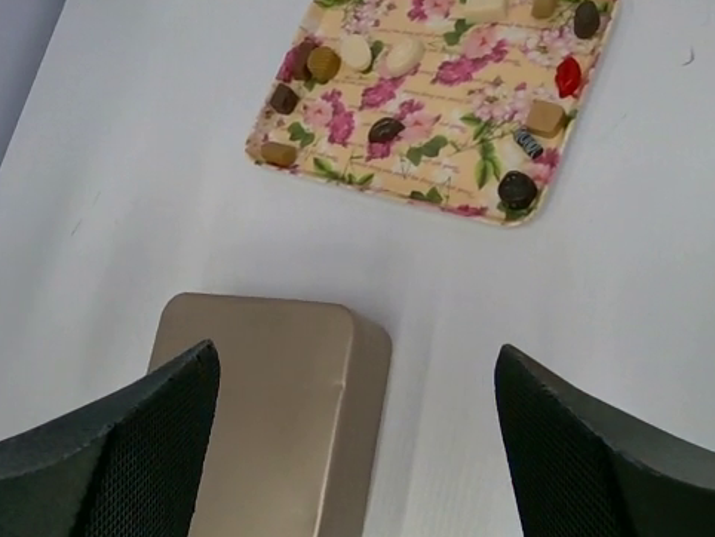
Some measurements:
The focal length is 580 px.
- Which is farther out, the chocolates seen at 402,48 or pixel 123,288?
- pixel 123,288
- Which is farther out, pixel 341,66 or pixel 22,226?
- pixel 22,226
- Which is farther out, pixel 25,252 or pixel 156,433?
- pixel 25,252
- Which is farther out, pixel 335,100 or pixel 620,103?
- pixel 335,100
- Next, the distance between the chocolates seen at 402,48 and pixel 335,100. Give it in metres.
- 0.076 m
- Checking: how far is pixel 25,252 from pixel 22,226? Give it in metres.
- 0.041 m
